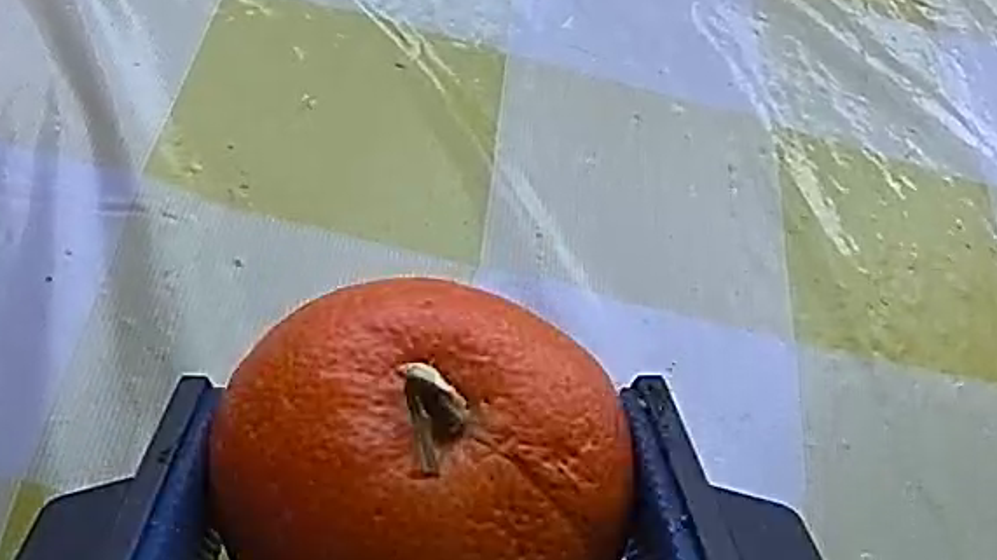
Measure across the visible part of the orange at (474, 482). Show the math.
Actual size: about 4.1 cm
Edges: (210, 482), (631, 482)
Size in pixels = 631 - 210 = 421 px
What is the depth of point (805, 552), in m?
0.085
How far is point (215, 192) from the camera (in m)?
0.174
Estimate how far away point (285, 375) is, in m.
0.102
